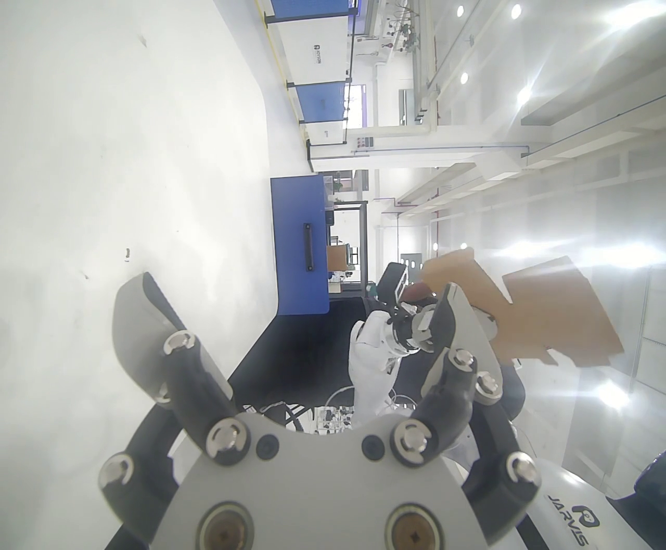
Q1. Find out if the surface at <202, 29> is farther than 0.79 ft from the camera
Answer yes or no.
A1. Yes.

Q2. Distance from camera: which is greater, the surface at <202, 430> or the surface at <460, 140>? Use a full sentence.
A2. Of the pair the surface at <202, 430> and the surface at <460, 140>, the one farther out is the surface at <460, 140>.

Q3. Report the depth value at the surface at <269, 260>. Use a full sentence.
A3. The picture puts the surface at <269, 260> at a depth of 2.2 ft.

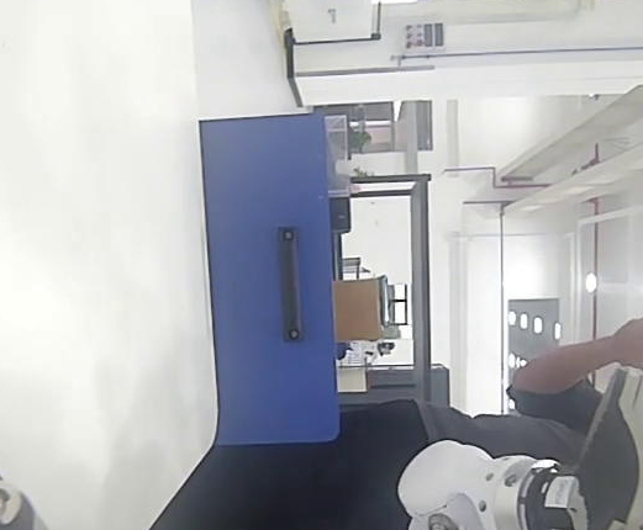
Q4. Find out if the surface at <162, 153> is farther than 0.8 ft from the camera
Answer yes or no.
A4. Yes.

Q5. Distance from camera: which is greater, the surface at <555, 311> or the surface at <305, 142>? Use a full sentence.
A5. Of the pair the surface at <555, 311> and the surface at <305, 142>, the one farther out is the surface at <555, 311>.

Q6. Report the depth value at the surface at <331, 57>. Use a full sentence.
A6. The picture puts the surface at <331, 57> at a depth of 21.7 ft.

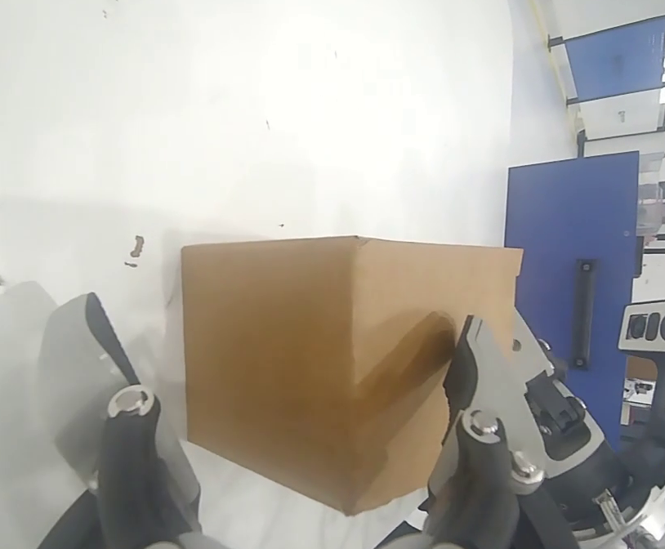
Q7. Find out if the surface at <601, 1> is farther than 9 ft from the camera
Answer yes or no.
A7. Yes.

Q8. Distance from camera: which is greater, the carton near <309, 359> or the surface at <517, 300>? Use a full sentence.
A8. Of the pair the carton near <309, 359> and the surface at <517, 300>, the one farther out is the surface at <517, 300>.

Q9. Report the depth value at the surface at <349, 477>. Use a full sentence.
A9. The picture puts the surface at <349, 477> at a depth of 0.3 ft.

